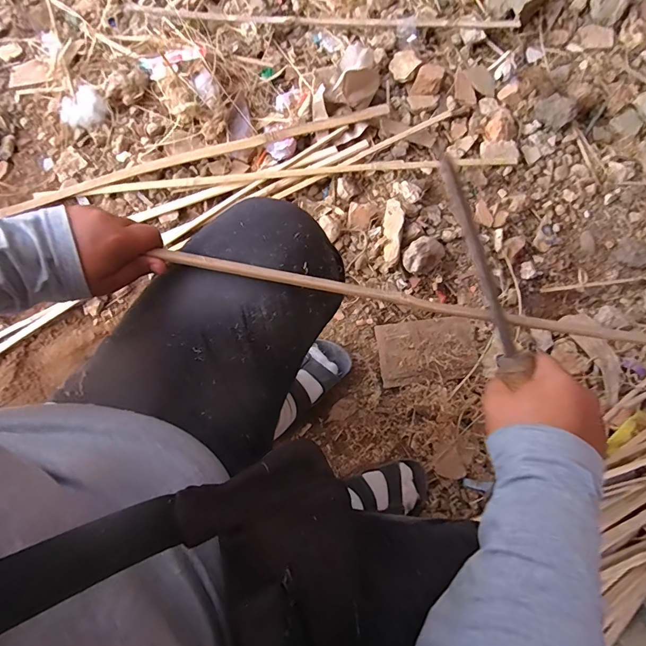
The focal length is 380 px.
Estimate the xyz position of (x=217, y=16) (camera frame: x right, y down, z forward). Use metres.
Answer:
(-0.245, -0.714, 0.894)

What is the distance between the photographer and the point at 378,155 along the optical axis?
856mm

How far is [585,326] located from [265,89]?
0.858 meters

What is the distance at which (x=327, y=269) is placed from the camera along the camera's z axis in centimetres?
43.1

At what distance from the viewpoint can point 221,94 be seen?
833mm

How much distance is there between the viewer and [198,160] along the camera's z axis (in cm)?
82.1

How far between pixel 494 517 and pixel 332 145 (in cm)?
75.7

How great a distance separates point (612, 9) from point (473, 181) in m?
0.614

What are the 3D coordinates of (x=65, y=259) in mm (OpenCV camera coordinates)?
(-231, -57, 345)

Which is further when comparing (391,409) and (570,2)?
(570,2)

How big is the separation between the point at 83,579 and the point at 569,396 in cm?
34.8

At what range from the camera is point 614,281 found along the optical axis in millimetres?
829

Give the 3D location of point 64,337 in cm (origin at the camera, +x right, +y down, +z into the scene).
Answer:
(-51.3, 2.9, 76.3)

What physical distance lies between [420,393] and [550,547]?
1.612ft

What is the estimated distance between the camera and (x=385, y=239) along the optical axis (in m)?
0.795

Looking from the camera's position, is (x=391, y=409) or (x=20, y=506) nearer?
(x=20, y=506)

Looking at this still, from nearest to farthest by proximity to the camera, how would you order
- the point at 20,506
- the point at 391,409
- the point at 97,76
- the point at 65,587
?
the point at 65,587
the point at 20,506
the point at 391,409
the point at 97,76

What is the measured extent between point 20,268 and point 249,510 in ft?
0.934

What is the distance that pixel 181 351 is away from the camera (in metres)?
0.387

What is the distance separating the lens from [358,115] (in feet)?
2.704

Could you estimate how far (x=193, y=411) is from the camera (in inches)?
15.29

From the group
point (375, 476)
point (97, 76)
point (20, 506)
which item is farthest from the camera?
point (97, 76)

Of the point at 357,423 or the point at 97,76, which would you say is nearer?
the point at 357,423
